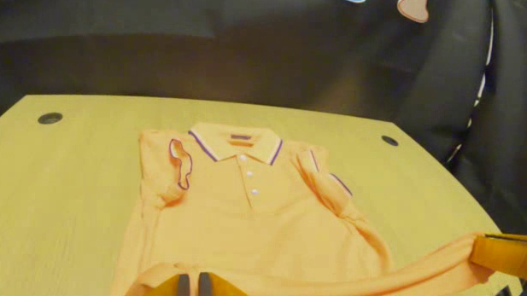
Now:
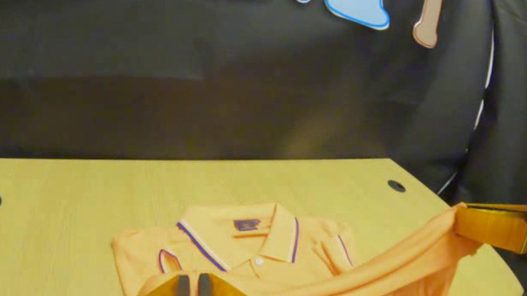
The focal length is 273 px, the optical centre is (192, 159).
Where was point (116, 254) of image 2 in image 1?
[141, 142]
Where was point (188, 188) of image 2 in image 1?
[200, 115]
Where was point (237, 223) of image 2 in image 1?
[233, 136]
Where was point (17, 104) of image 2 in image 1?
[77, 56]
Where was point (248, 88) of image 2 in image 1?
[249, 46]
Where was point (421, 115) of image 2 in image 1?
[416, 82]
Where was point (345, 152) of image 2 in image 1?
[340, 106]
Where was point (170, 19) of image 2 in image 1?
out of view
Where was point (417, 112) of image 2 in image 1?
[411, 78]
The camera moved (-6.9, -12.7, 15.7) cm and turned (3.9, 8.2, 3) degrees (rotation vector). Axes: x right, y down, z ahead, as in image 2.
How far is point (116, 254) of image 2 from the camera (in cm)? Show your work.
In image 1: (141, 142)
Lens distortion: too large to triangulate
Estimated depth ≈ 31.4 cm
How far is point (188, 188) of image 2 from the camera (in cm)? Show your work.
In image 1: (200, 115)
Lens distortion: too large to triangulate
Estimated depth ≈ 46.9 cm
